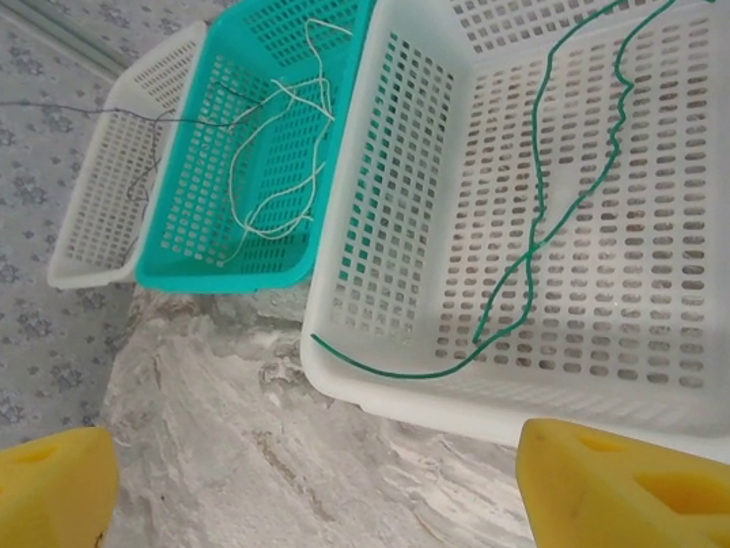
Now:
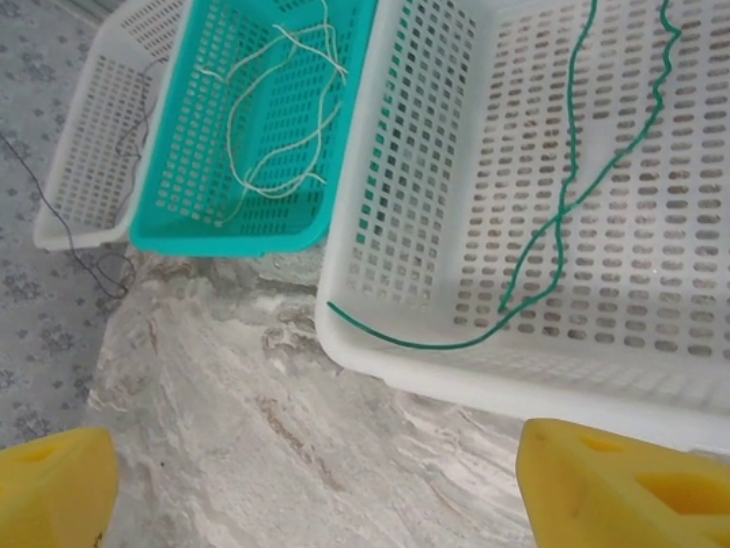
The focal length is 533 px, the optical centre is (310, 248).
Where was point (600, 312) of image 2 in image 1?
[567, 343]
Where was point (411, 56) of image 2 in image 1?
[391, 108]
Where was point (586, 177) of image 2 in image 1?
[553, 217]
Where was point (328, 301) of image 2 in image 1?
[312, 333]
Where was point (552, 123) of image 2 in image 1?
[523, 167]
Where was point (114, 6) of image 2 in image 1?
[129, 62]
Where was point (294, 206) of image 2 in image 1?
[290, 246]
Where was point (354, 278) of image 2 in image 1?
[337, 311]
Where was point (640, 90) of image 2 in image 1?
[600, 137]
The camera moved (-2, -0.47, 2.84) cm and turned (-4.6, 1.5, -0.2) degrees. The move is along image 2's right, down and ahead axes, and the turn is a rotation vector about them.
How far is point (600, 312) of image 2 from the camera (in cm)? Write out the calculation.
Same point in image 1: (567, 343)
Lens distortion: small
With the camera's turn undone = (567, 343) rotated by (4.6, -1.5, 0.2) degrees = (547, 299)
Parallax in x = 547 - 600 = -53 px
Pixels from centre = 547 - 310 = 237 px
Depth = (focal length * move right - pixels from centre * move ahead) / parallax = (533 * (-2) - 237 * 2.84) / (-53) = (-1066 - 673.08) / (-53) = -1739.08 / (-53) = 32.8 cm
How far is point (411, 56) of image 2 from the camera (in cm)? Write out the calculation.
Same point in image 1: (391, 108)
Lens distortion: small
With the camera's turn undone = (391, 108) rotated by (4.6, -1.5, 0.2) degrees = (379, 62)
Parallax in x = 379 - 411 = -32 px
Pixels from centre = 379 - 310 = 69 px
Depth = (focal length * move right - pixels from centre * move ahead) / parallax = (533 * (-2) - 69 * 2.84) / (-32) = (-1066 - 195.96) / (-32) = -1261.96 / (-32) = 39.4 cm
